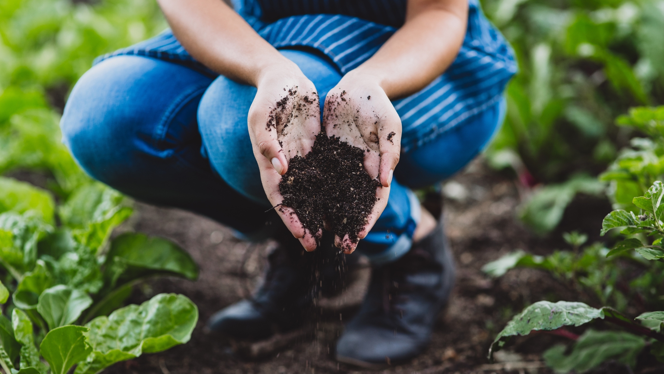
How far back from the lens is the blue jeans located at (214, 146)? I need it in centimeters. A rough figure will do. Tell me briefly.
The blue jeans located at (214, 146) lies at roughly 81 centimeters from the camera.
